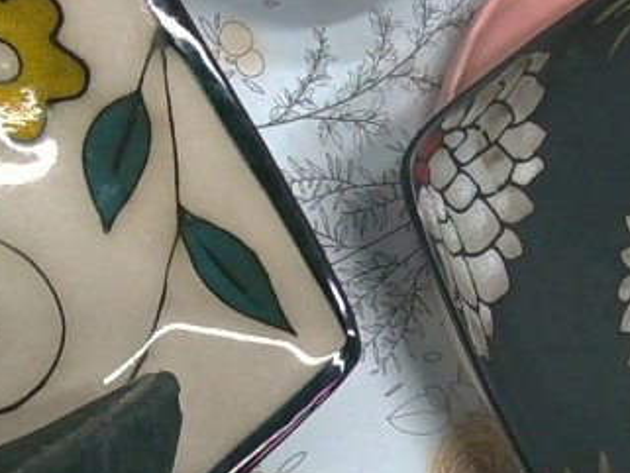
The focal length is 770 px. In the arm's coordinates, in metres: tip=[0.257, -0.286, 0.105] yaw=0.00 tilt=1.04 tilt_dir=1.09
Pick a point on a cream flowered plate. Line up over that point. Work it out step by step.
Cream flowered plate: pixel (48, 214)
Where the gripper would land: (282, 374)
Error right in the image ≈ -0.051 m
Error up in the image ≈ 0.036 m
Image right, in the arm's axes = (cos(yaw), sin(yaw)) = (cos(0.00), sin(0.00)) = (1.000, 0.000)
Image up, in the arm's axes = (-sin(yaw), cos(yaw)) = (0.000, 1.000)
Move = error right × image right + error up × image up = -0.051 × (1.000, 0.000) + 0.036 × (0.000, 1.000) = (-0.051, 0.036) m
Goal = tip + move = (0.257, -0.286) + (-0.051, 0.036) = (0.206, -0.250) m
Length of the move = √((-0.051)² + 0.036²) = 0.062 m
Already lined up (within 0.02 m)? 0.062 ≥ 0.02, so no
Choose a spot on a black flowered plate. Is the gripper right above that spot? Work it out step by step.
Black flowered plate: pixel (615, 216)
Where the gripper would land: (282, 374)
Error right in the image ≈ 0.147 m
Error up in the image ≈ 0.049 m
Image right, in the arm's axes = (cos(yaw), sin(yaw)) = (cos(0.00), sin(0.00)) = (1.000, 0.000)
Image up, in the arm's axes = (-sin(yaw), cos(yaw)) = (0.000, 1.000)
Move = error right × image right + error up × image up = 0.147 × (1.000, 0.000) + 0.049 × (0.000, 1.000) = (0.147, 0.049) m
Goal = tip + move = (0.257, -0.286) + (0.147, 0.049) = (0.404, -0.237) m
Length of the move = √(0.147² + 0.049²) = 0.155 m
Lined up (within 0.02 m)? 0.155 ≥ 0.02, so no
